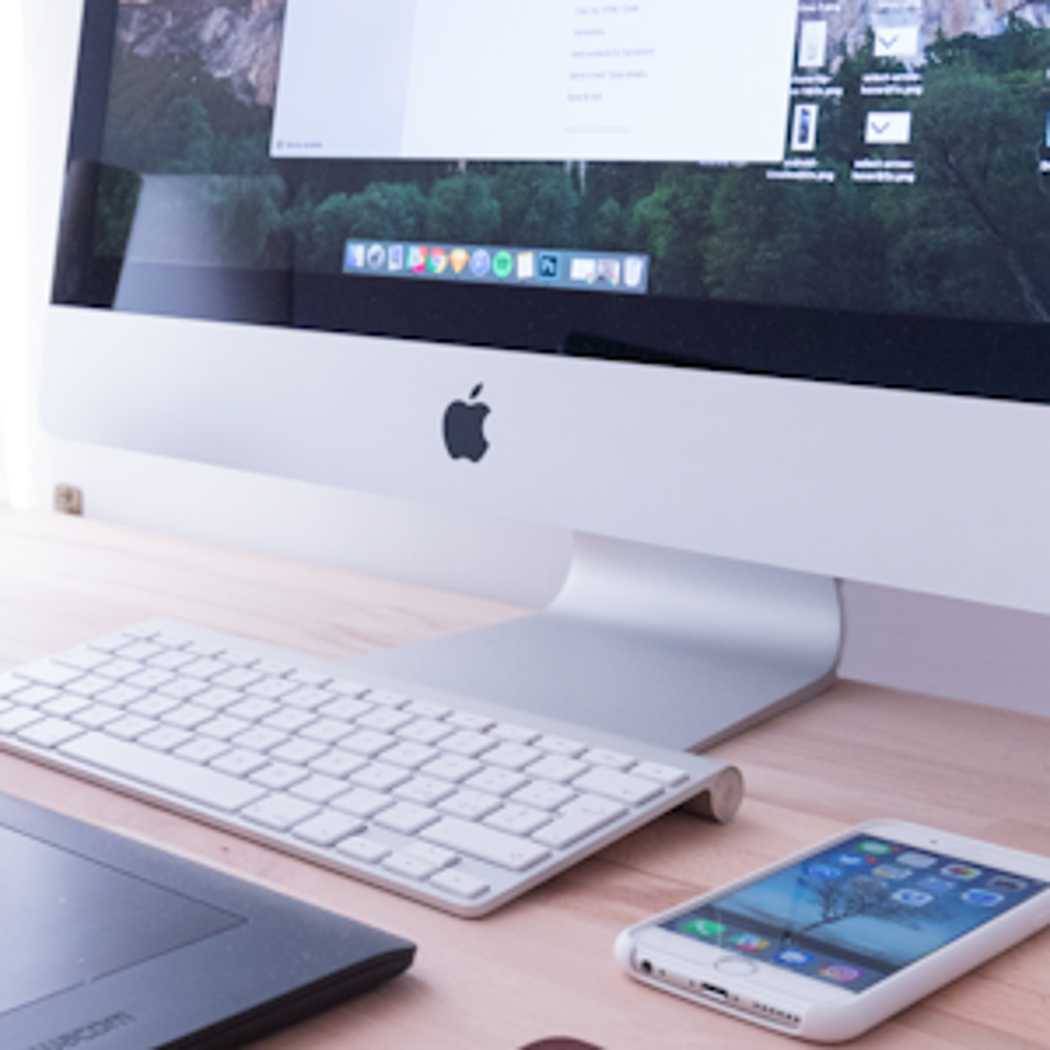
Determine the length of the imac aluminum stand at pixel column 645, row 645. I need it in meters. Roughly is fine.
0.20 m.

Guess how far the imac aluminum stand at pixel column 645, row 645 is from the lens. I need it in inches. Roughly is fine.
40 in.

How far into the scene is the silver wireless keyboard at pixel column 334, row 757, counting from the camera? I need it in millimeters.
876 mm.

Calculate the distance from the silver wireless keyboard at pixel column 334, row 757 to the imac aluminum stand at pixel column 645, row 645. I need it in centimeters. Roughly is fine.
20 cm.

